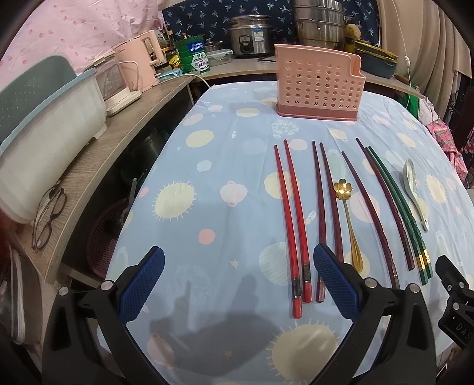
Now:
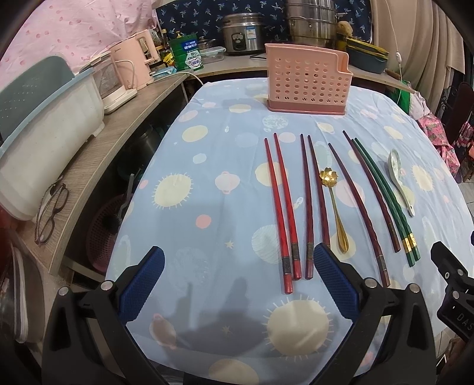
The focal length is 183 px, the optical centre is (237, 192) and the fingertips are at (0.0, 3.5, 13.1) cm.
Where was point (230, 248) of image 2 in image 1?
[234, 267]
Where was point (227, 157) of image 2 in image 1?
[234, 165]
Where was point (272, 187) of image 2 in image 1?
[282, 200]
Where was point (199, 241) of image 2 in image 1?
[201, 258]
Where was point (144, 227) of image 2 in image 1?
[143, 238]
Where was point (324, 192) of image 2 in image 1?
[338, 205]
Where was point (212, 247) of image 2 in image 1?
[215, 265]
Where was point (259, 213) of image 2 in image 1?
[268, 228]
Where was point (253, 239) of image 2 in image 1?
[261, 258]
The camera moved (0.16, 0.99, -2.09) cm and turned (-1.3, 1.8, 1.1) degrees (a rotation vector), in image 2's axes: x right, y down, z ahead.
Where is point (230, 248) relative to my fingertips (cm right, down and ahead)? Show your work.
Same point in image 1: (234, 267)
Lens distortion: too large to triangulate
Depth ≈ 19.5 cm
Right of the camera ≈ -0.8 cm
Down from the camera ≈ 6.2 cm
From the fingertips = (right, down, depth) - fingertips = (-0.8, 6.2, 19.5) - (0.0, 3.5, 13.1) = (-0.8, 2.7, 6.4) cm
Between the fingers? no
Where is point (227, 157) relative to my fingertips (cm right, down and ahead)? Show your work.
Same point in image 1: (234, 165)
Lens distortion: small
With the camera's turn undone = (234, 165) rotated by (1.3, -1.8, -1.1) degrees = (228, 161)
Parallax in y = 161 - 157 = 4 px, too small to triangulate
Depth ≈ 28.5 cm
Right of the camera = (x - centre x) × depth / focal length = (227 - 237) × 28.5 / 183 = -1.6 cm
Down from the camera = (y - centre y) × depth / focal length = (157 - 192) × 28.5 / 183 = -5.5 cm
From the fingertips = (right, down, depth) - fingertips = (-1.6, -5.5, 28.5) - (0.0, 3.5, 13.1) = (-1.6, -9.0, 15.4) cm
Between the fingers? no
